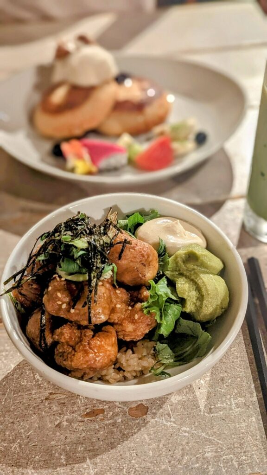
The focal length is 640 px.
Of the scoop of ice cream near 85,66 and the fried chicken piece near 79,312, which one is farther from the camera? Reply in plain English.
From the camera's viewpoint, the farther of the fried chicken piece near 79,312 and the scoop of ice cream near 85,66 is the scoop of ice cream.
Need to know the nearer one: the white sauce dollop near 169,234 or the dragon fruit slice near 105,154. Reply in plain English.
In this photo, of the white sauce dollop near 169,234 and the dragon fruit slice near 105,154, the one closer to the camera is the white sauce dollop.
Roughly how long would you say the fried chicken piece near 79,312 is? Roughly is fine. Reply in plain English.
Physically, the fried chicken piece near 79,312 is about 4 cm in length.
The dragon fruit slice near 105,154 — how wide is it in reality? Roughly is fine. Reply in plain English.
The width across the dragon fruit slice near 105,154 works out to 3 cm.
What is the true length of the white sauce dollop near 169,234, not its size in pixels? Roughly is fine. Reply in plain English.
The overall length of the white sauce dollop near 169,234 works out to 5 cm.
